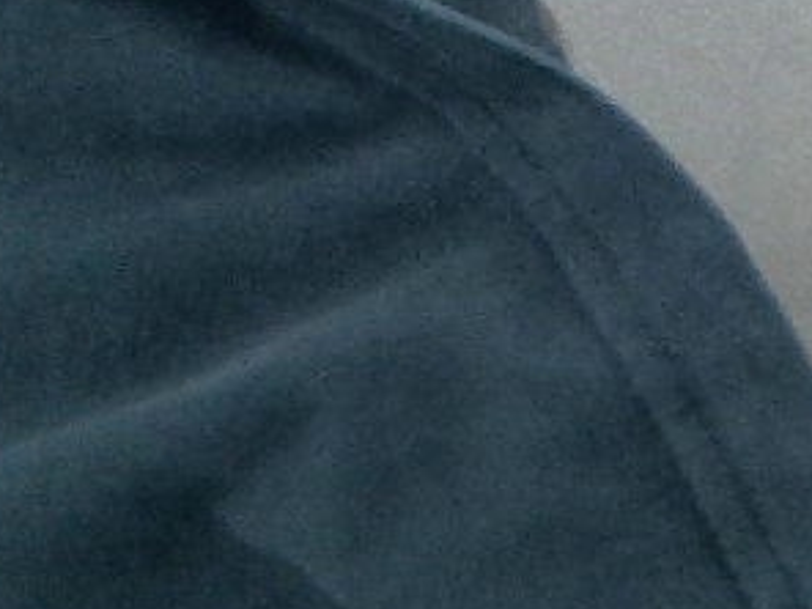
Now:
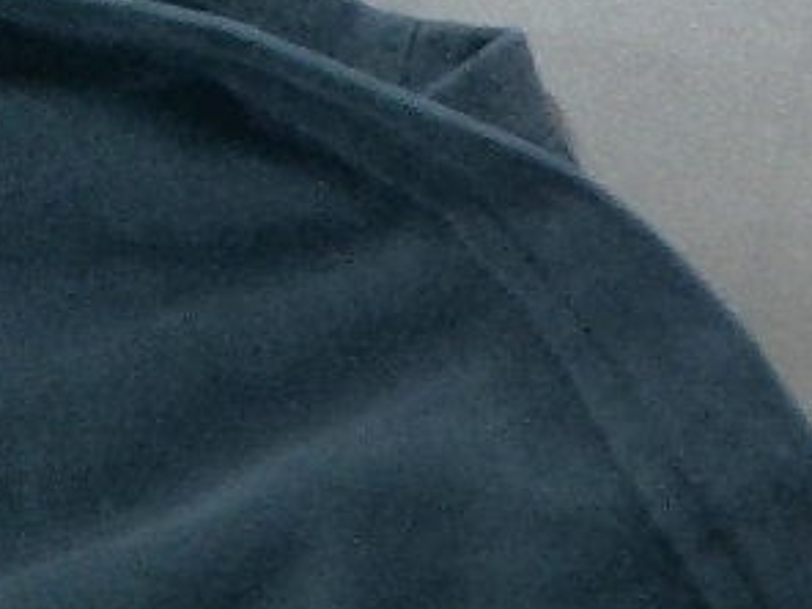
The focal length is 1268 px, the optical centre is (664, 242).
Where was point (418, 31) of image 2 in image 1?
out of view
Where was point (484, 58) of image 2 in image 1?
out of view
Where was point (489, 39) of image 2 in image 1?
out of view
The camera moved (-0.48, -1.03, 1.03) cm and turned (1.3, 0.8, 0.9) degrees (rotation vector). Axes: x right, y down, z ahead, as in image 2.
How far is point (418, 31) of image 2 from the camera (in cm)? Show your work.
Match in image 1: out of view, so can't triangulate
Depth ≈ 18.8 cm
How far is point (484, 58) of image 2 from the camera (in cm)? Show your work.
Match in image 1: out of view, so can't triangulate
Depth ≈ 17.5 cm
